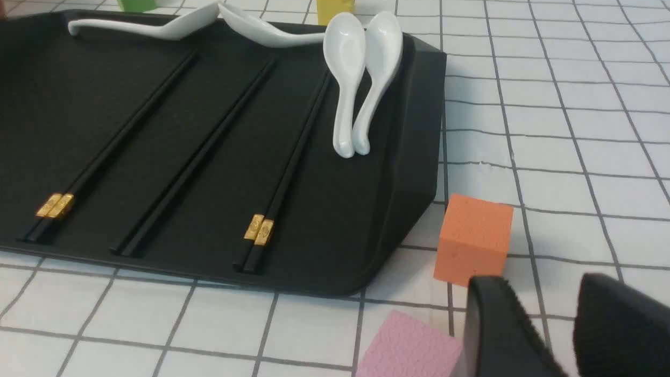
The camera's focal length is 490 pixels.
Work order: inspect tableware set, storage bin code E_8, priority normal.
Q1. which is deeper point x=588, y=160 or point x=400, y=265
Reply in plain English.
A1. For point x=588, y=160 versus point x=400, y=265, the deeper object is point x=588, y=160.

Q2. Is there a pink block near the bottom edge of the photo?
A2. Yes, there is.

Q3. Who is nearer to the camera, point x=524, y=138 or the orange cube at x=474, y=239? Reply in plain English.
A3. In the depth comparison of point x=524, y=138 and the orange cube at x=474, y=239, the closer one is the orange cube at x=474, y=239.

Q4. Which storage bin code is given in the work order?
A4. The storage bin code in the work order is E_8.

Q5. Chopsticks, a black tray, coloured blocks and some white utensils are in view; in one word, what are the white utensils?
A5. Spoons

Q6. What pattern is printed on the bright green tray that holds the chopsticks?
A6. The tray holding the chopsticks is plain black, not bright green, and no printed pattern is visible on it.

